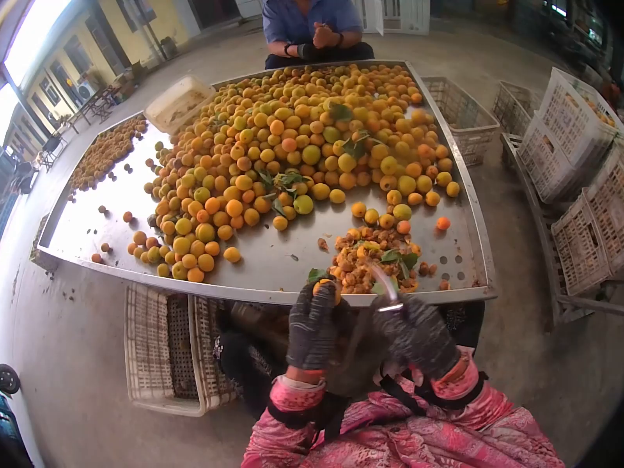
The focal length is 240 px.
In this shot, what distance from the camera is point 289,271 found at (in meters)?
0.526

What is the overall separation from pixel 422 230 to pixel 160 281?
661 mm

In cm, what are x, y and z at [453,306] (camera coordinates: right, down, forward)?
(29.2, 15.2, 41.5)

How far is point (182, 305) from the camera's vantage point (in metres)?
0.908

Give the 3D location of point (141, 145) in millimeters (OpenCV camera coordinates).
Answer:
(-865, -438, 927)

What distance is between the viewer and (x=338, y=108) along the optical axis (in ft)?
1.878

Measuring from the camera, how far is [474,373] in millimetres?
218

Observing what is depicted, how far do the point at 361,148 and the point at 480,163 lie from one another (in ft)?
2.841

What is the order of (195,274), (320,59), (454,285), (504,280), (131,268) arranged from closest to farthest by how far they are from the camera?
(454,285) < (195,274) < (131,268) < (504,280) < (320,59)

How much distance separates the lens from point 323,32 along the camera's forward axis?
0.672m

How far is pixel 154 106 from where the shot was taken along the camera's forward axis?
0.874 meters

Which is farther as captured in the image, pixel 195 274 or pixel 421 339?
pixel 195 274

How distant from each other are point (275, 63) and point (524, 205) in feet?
4.284

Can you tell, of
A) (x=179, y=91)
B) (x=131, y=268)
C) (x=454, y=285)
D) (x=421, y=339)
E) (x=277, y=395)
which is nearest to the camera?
(x=421, y=339)

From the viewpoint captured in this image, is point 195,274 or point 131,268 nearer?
point 195,274

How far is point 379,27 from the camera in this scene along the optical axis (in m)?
1.696

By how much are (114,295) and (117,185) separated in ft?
2.172

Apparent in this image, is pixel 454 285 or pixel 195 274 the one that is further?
pixel 195 274

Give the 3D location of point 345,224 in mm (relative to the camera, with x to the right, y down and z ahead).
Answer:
(82, -22, 590)

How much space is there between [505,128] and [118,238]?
2015 millimetres

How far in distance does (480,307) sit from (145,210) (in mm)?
1047

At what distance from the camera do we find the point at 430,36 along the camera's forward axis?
5.975 feet

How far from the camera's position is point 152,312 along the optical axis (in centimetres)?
79.4
